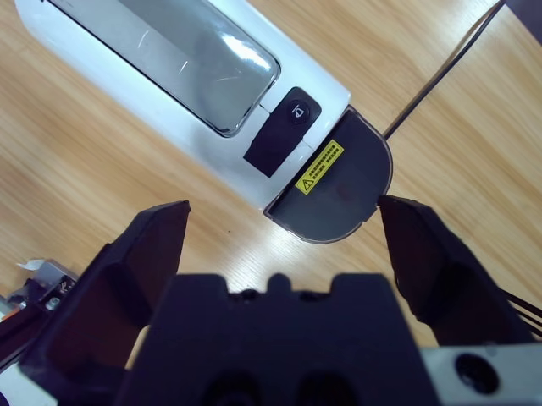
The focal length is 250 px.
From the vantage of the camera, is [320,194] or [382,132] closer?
[320,194]

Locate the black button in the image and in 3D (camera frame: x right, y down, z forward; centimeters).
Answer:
[299, 110], at (1.1, -5.7, 13.6)

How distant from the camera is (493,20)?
0.332 m

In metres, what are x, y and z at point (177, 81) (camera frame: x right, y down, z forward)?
(-0.054, -0.071, 0.134)

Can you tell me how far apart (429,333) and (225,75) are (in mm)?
471

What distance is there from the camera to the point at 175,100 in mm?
139

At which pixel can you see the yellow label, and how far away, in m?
[319, 167], 0.194 m

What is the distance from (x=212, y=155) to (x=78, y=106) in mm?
312

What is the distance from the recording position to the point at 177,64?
0.132 metres

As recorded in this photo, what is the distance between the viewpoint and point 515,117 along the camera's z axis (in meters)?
0.357

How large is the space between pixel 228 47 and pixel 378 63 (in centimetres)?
28.9

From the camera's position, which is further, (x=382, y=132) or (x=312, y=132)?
(x=382, y=132)

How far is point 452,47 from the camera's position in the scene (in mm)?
338

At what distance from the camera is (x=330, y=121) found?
0.141m

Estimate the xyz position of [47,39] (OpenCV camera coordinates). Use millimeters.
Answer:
(-138, -105, 143)

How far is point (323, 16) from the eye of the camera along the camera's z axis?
12.86 inches

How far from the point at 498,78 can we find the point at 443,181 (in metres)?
0.162

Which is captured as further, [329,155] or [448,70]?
[448,70]

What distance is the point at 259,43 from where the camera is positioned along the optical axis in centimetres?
13.4
